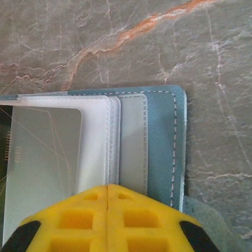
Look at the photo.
Is the silver-and-black credit card at (37, 154) inside 9.4 centimetres of the manipulator's finger tips? Yes or no?
Answer: yes
How far are the tips of the gripper jaws from the card holder at (165, 142)?
Answer: 3.2 centimetres
